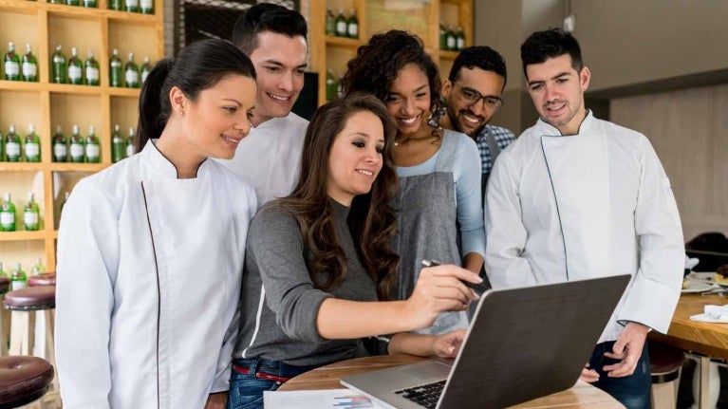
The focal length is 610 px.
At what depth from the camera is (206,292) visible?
1407 mm

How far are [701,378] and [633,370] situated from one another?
131 cm

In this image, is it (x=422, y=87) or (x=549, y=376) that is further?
(x=422, y=87)

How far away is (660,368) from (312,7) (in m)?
3.56

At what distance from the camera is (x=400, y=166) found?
1.89m

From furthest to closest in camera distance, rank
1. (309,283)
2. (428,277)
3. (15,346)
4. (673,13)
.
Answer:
(673,13), (15,346), (309,283), (428,277)

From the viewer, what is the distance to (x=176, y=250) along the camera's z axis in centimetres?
137

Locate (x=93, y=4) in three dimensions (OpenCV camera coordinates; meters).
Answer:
(-1.83, -1.36, 4.12)

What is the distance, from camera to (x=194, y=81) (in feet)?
4.55

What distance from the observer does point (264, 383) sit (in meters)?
1.41

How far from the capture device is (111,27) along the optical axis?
4.33 m

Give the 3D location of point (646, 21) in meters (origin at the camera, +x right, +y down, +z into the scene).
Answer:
(1.99, -1.29, 4.29)

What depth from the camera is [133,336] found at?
1.33m

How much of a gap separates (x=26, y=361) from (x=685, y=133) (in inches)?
182

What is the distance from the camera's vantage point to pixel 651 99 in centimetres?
493

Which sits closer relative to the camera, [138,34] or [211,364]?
[211,364]

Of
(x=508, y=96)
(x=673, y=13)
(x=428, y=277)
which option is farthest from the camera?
(x=508, y=96)

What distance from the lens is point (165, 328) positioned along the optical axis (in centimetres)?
136

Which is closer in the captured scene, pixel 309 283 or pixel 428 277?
pixel 428 277

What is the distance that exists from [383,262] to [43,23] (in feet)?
11.4

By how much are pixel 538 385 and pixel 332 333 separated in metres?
0.40

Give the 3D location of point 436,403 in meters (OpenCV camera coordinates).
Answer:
(0.13, 0.36, 1.10)

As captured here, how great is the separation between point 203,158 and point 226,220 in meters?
0.16
